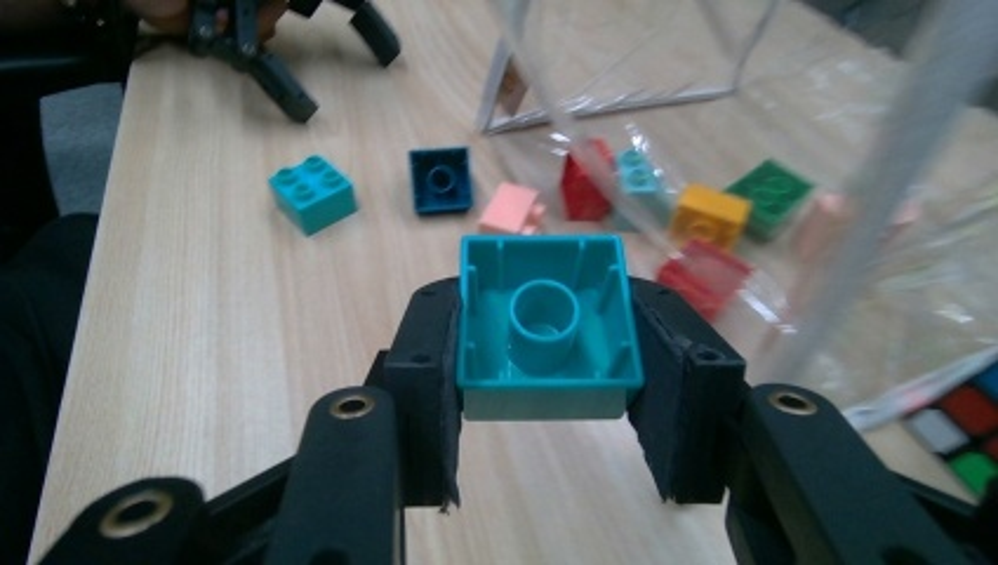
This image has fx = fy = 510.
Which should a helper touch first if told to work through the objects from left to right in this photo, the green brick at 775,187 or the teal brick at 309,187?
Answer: The teal brick.
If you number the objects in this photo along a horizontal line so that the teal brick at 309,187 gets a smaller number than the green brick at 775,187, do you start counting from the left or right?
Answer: Left.
